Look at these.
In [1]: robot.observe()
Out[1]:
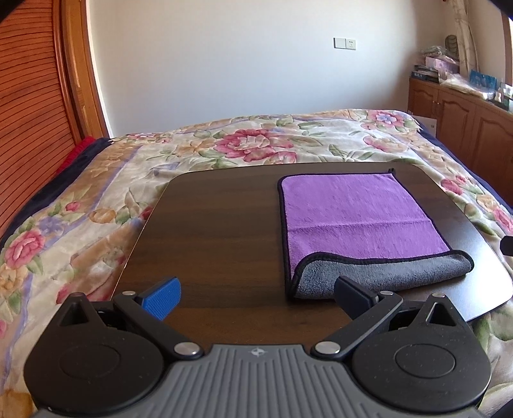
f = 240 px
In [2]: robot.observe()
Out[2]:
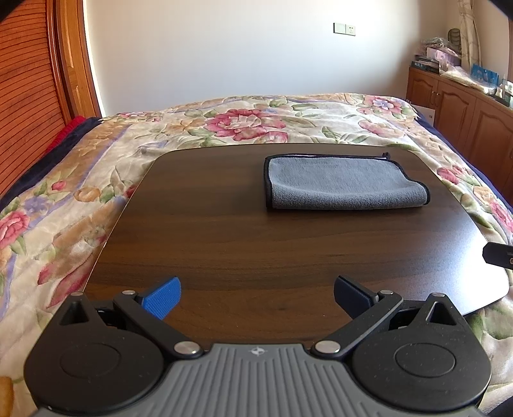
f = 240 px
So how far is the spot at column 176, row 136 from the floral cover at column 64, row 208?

407mm

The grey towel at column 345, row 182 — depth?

408mm

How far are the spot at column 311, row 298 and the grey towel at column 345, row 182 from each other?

238mm

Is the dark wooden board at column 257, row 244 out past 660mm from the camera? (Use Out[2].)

Nope

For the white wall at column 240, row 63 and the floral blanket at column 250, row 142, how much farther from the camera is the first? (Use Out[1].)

628mm

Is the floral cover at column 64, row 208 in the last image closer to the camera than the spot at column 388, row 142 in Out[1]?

Yep

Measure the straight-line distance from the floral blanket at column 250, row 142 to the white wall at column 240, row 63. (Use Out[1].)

1057mm

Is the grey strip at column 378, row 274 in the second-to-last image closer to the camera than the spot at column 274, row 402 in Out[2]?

Nope

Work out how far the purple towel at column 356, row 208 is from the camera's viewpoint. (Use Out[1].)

415mm

